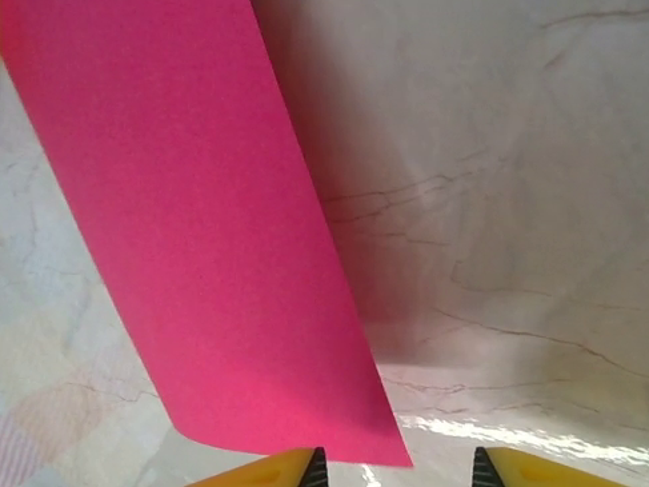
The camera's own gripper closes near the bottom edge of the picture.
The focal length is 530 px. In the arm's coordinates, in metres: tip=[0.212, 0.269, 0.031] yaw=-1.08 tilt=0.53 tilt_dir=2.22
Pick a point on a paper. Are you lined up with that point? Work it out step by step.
Paper: at (137, 63)
Going straight down, the gripper lands at: (453, 393)
Offset right in the image ≈ -0.073 m
Offset up in the image ≈ 0.061 m
Image right, in the arm's axes = (cos(yaw), sin(yaw)) = (cos(-1.08), sin(-1.08)) = (0.471, -0.882)
Image up, in the arm's axes = (-sin(yaw), cos(yaw)) = (0.882, 0.471)
Move = offset right × image right + offset up × image up = -0.073 × (0.471, -0.882) + 0.061 × (0.882, 0.471) = (0.019, 0.093) m
Target = tip + move = (0.212, 0.269) + (0.019, 0.093) = (0.231, 0.362) m
Length of the move = √(0.019² + 0.093²) = 0.095 m
Lined up (within 0.02 m)? 0.095 ≥ 0.02, so no
